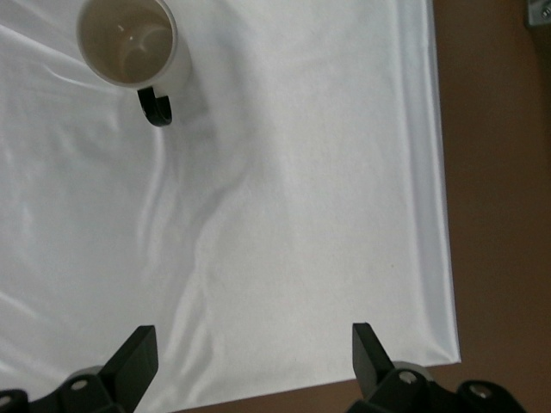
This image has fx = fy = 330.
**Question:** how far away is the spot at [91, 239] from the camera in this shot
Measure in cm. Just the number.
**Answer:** 41.6

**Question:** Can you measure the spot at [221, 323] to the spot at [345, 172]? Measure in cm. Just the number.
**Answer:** 25.4

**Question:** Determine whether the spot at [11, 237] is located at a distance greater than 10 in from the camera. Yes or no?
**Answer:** yes

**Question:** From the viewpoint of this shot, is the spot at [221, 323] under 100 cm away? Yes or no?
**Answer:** yes

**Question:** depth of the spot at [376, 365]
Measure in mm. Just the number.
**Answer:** 115

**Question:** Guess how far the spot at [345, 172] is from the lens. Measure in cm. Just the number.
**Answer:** 42.0

